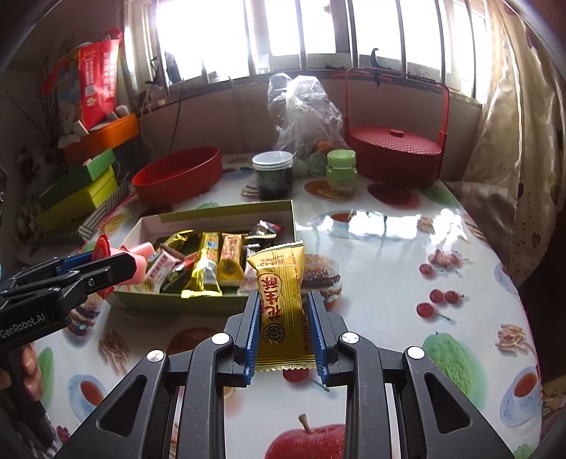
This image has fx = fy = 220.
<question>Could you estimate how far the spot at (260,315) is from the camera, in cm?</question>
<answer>Close to 11.0 centimeters.</answer>
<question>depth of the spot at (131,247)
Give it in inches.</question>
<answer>That's 10.6 inches.</answer>
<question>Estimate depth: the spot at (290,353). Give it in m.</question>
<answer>0.104 meters or so.</answer>
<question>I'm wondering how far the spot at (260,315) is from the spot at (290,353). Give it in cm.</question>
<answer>About 2.7 centimeters apart.</answer>
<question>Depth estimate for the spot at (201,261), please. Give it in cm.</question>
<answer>20.8 centimeters or so.</answer>
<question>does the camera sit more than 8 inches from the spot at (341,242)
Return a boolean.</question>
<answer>true</answer>
